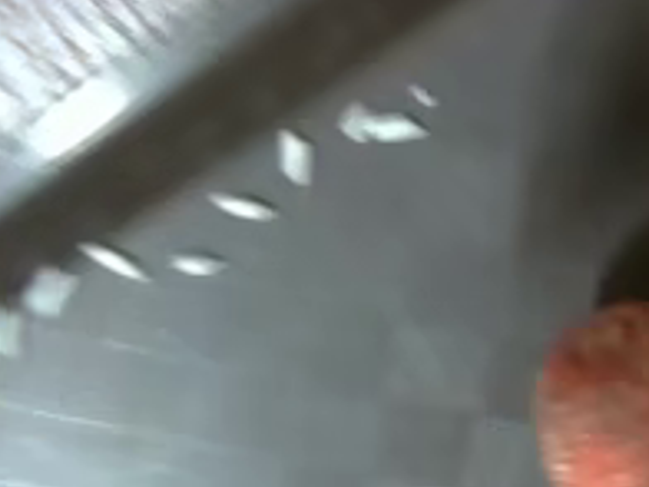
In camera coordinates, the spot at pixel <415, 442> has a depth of 15.3 cm.
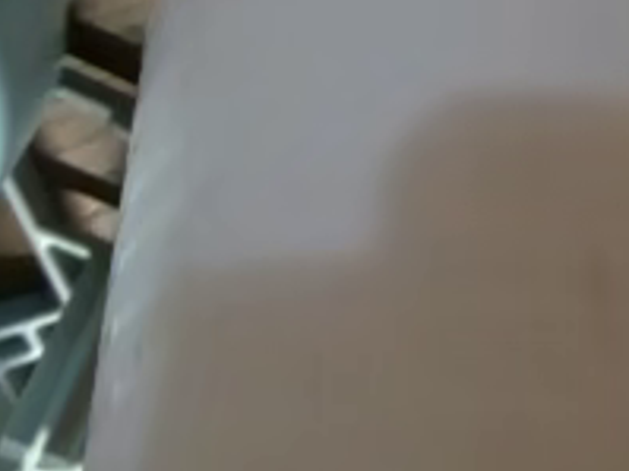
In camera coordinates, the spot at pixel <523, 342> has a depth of 6.9 cm.
